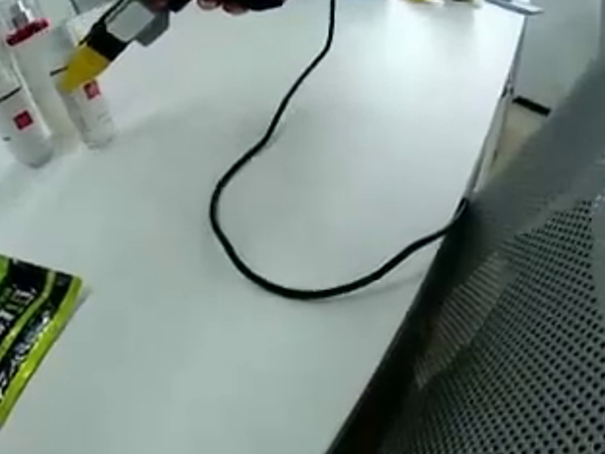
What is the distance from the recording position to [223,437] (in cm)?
15.1

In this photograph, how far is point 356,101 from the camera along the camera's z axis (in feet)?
1.184

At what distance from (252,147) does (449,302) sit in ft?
0.594

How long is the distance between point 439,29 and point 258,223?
0.525m

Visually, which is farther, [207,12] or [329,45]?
[207,12]

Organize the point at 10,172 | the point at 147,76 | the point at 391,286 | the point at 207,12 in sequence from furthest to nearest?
the point at 207,12 > the point at 147,76 > the point at 10,172 > the point at 391,286

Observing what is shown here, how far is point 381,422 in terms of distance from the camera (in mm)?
173

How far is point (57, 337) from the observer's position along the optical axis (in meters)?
0.189

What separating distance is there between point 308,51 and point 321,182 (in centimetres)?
27.5

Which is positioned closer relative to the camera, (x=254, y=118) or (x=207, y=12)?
(x=254, y=118)

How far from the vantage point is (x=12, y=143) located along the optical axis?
306 mm

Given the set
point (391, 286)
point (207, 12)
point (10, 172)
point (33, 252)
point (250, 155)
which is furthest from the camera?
point (207, 12)

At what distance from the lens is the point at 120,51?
26.3 cm

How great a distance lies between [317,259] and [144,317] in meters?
0.098

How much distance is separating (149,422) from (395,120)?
0.957ft

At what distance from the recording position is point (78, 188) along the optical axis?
0.289 meters

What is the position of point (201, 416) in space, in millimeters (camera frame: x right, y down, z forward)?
(-43, 80, 157)

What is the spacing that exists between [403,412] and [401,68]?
1.223ft

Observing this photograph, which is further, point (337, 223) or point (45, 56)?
point (45, 56)

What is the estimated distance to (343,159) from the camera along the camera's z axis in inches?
11.46

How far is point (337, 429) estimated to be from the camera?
0.153 metres

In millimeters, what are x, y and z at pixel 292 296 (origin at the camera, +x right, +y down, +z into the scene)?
(-5, 35, 203)

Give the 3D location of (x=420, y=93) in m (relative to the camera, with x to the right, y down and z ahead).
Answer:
(0.117, -0.136, 0.378)
